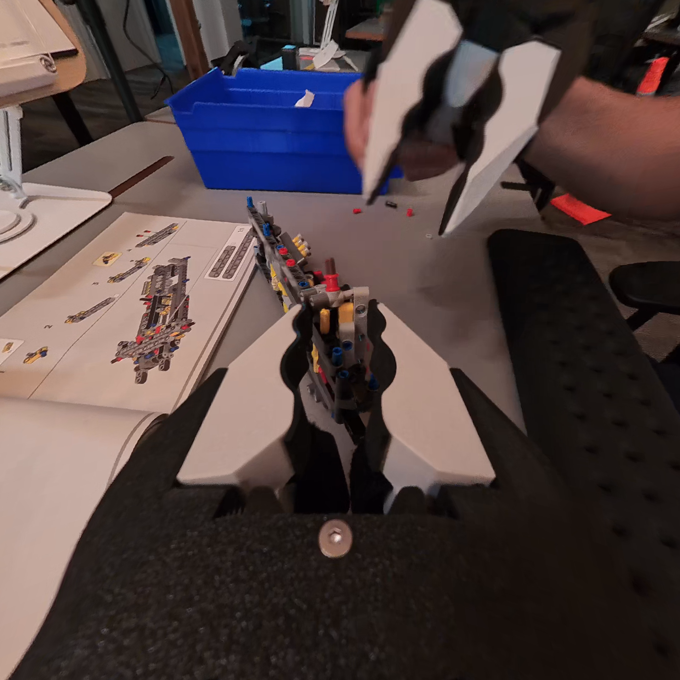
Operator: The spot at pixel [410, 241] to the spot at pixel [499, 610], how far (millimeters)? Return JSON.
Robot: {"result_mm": 351}
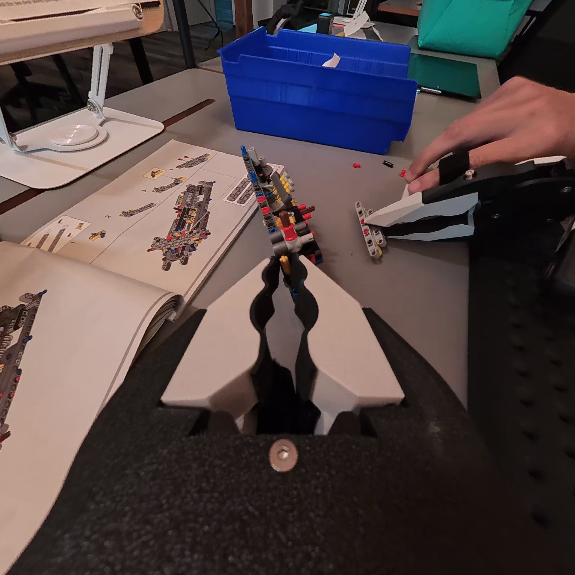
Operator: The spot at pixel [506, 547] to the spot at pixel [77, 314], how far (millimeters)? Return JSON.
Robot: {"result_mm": 247}
